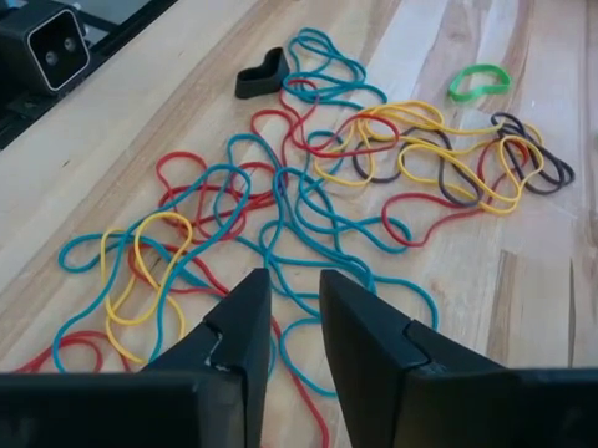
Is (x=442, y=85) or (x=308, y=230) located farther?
(x=442, y=85)

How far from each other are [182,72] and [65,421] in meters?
0.32

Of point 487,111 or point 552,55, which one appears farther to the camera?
point 552,55

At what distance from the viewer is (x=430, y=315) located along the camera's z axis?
23.3 centimetres

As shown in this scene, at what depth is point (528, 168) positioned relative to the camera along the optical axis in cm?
30.8

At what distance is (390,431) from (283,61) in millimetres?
296

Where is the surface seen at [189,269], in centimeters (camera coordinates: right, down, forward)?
(-6.1, 2.5, 22.3)

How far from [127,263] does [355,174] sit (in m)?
0.16

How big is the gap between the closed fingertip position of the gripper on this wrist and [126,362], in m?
0.13

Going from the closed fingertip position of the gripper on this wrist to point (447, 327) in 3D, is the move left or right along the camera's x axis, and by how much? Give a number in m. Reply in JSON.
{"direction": "right", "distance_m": 0.080}

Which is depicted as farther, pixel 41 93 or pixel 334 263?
pixel 41 93

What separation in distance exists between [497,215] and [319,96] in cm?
15.4

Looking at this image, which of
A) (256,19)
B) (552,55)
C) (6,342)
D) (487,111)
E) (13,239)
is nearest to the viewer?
(6,342)

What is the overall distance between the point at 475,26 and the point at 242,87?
0.861 ft

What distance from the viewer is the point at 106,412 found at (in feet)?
0.11

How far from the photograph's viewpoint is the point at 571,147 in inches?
13.01

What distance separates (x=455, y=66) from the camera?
369 mm

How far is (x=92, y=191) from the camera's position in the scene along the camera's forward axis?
0.24m

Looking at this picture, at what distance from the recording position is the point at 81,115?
10.74 inches

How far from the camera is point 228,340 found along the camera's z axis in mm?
66

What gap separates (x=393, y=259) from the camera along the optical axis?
24.8 centimetres

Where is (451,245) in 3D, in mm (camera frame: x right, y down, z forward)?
(94, 14, 261)

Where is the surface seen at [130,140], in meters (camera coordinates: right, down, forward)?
(-0.115, -0.057, 0.267)

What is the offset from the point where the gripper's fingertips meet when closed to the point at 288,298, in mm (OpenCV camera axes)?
(-8, 23, 114)

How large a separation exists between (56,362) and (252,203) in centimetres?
13.5

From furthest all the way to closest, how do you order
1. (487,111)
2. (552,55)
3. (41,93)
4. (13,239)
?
(552,55)
(487,111)
(41,93)
(13,239)

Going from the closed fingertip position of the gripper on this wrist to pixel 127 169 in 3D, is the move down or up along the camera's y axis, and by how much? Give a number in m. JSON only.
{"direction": "up", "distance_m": 0.053}
